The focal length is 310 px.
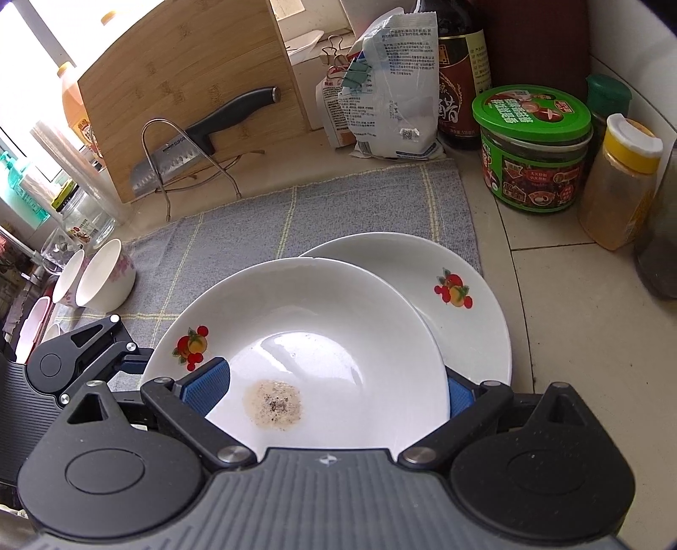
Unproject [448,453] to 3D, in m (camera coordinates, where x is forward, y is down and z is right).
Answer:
(0.058, 0.035, 0.026)

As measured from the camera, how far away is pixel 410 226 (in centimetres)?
25.6

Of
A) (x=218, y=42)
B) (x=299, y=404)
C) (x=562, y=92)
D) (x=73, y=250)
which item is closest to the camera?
(x=299, y=404)

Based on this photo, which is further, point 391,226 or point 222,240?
point 222,240

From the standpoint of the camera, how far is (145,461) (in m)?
0.049

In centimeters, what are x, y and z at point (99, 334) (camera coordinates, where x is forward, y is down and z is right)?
(17.3, 3.0, -15.6)

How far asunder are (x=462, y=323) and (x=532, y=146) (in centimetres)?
13.2

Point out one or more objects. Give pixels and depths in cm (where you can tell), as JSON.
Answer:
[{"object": "cutting board", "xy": [191, 93], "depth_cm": 30.2}, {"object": "green-lidded jar", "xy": [533, 148], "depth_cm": 16.6}, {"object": "spice shaker", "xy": [622, 182]}, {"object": "wire rack", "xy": [207, 160]}]

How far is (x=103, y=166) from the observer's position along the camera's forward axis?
0.498 m

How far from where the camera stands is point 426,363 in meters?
0.119

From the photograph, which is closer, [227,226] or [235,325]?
[235,325]

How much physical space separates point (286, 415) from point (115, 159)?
1.564ft

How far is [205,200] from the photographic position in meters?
0.418

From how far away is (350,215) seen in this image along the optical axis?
0.290 meters

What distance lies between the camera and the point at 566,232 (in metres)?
0.197

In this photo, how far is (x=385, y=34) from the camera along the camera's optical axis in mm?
200

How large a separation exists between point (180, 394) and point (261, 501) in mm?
60

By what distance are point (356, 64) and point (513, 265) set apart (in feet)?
0.726
